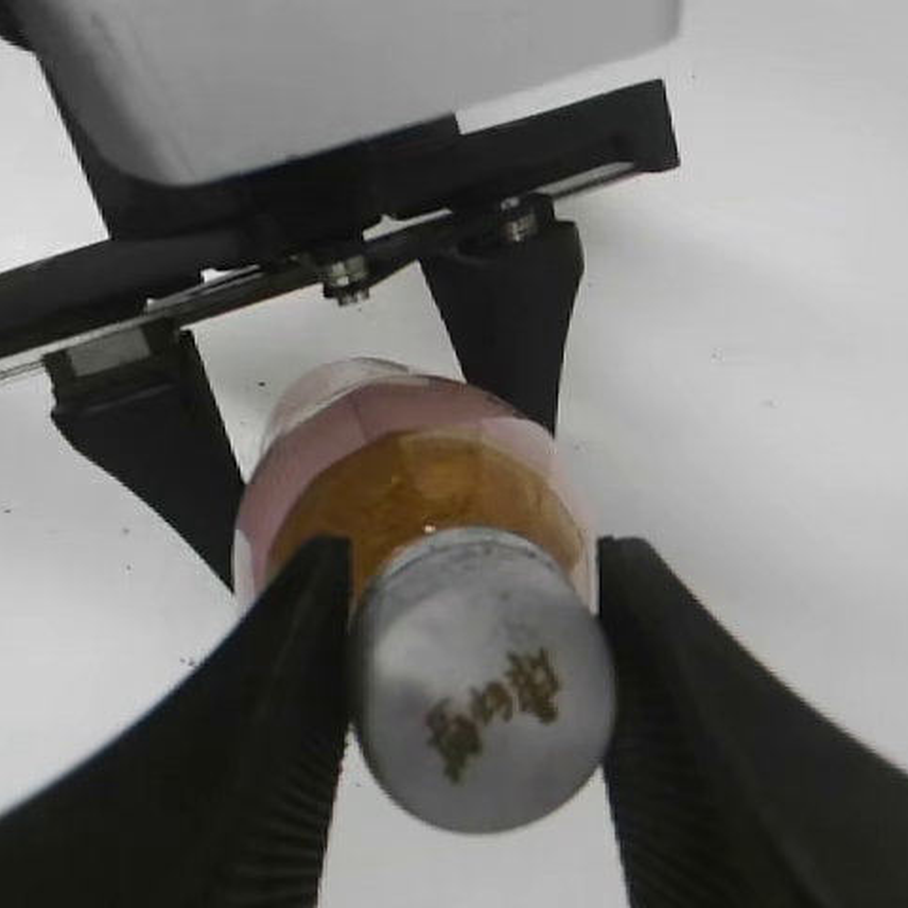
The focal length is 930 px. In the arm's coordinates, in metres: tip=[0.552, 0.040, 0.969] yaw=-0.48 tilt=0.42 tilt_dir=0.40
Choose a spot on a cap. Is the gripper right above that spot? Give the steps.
Cap: at (483, 704)
Where the gripper would land: (478, 614)
Offset right in the picture ≈ -0.007 m
Offset up in the picture ≈ -0.001 m
Picture right, in the arm's axes = (cos(yaw), sin(yaw)) = (cos(-0.48), sin(-0.48)) = (0.887, -0.462)
Picture up, in the arm's axes = (-sin(yaw), cos(yaw)) = (0.462, 0.887)
Move = offset right · picture right + offset up · picture up = -0.007 · (0.887, -0.462) + (-0.001) · (0.462, 0.887) = (-0.007, 0.002) m
Target = tip + move = (0.552, 0.040) + (-0.007, 0.002) = (0.545, 0.042) m
Length of the move = √((-0.007)² + 0.002²) = 0.007 m
Lined up (within 0.02 m)? 0.007 < 0.02, so yes
